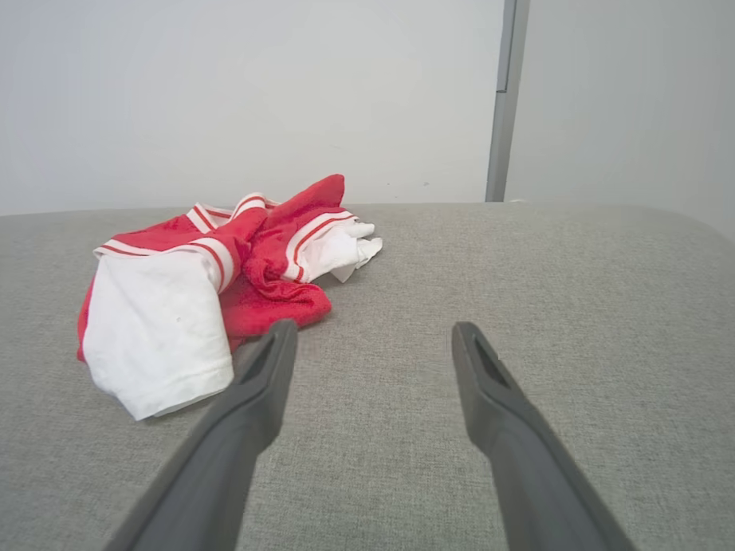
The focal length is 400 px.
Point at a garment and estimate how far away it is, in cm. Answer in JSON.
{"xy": [248, 254], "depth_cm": 27.7}
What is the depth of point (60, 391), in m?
0.244
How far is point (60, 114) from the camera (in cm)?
64.2
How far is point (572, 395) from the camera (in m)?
0.222
